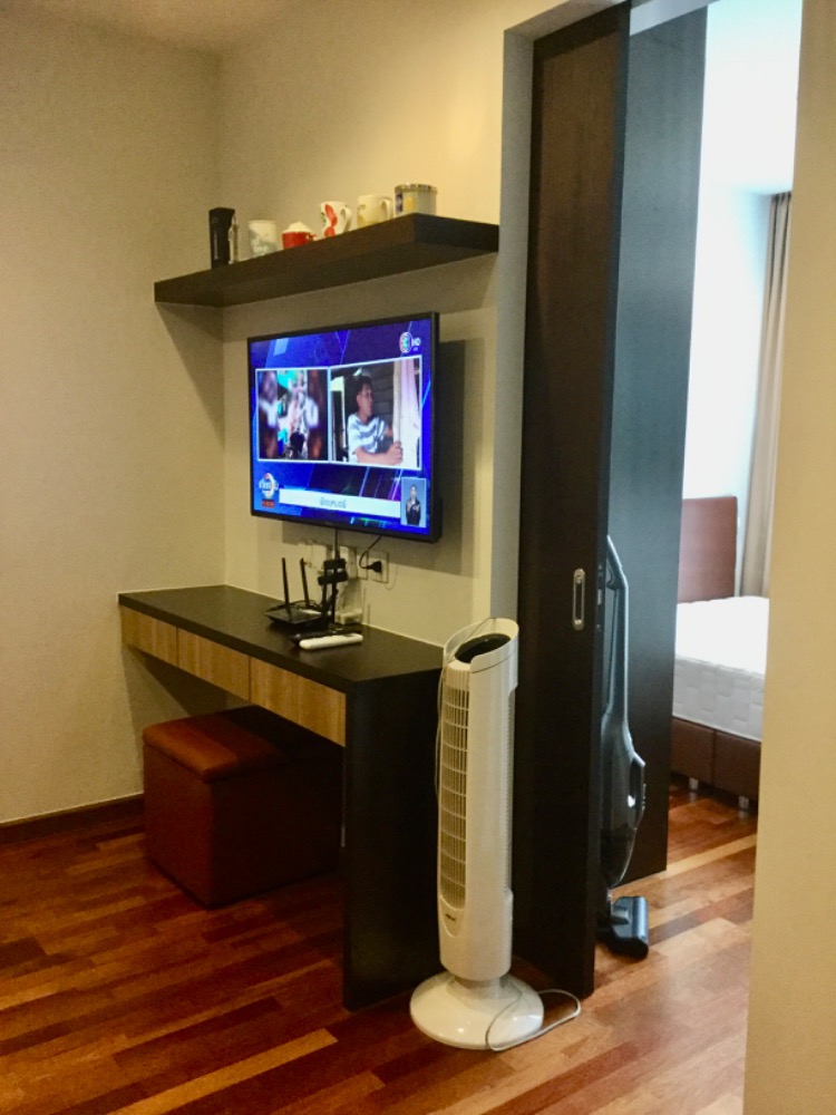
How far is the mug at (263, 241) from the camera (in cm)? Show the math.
Opposite edges: (262, 219), (262, 256)
Physical size ≈ 10.7 cm
Size in the image = 256 − 219 = 37 px
Focal length ≈ 1000 px
Distance = focal length × physical size ÷ size in the image = 1000 × 10.7 ÷ 37 = 289.2 cm
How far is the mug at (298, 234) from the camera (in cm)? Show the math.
Opposite edges: (281, 244), (315, 236)
Physical size ≈ 9.9 cm
Size in the image = √((315 − 281)² + (244 − 236)²) = 35 px
Distance = focal length × physical size ÷ size in the image = 1000 × 9.9 ÷ 35 = 282.9 cm
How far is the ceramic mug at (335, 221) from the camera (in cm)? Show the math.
Opposite edges: (332, 201), (332, 237)
Physical size ≈ 9.3 cm
Size in the image = 237 − 201 = 36 px
Distance = focal length × physical size ÷ size in the image = 1000 × 9.3 ÷ 36 = 258.3 cm
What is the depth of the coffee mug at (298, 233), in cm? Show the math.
Opposite edges: (281, 237), (316, 237)
Physical size ≈ 9.7 cm
Size in the image = 316 − 281 = 35 px
Distance = focal length × physical size ÷ size in the image = 1000 × 9.7 ÷ 35 = 277.1 cm
